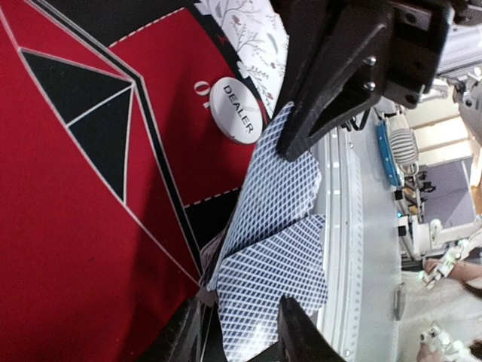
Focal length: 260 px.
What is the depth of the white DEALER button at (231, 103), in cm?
17.0
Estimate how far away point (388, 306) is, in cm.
41.4
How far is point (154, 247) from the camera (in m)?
0.104
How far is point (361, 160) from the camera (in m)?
0.392
